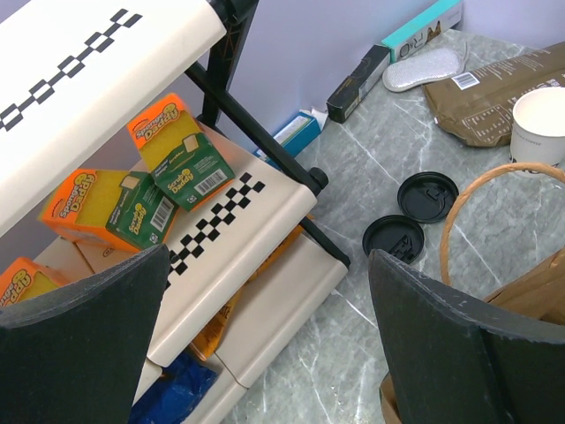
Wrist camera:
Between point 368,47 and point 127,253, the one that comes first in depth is point 127,253.
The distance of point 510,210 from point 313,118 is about 0.383 metres.
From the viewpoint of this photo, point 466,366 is 0.071 metres away.
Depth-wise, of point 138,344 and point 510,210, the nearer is point 138,344.
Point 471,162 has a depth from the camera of 0.573 metres.
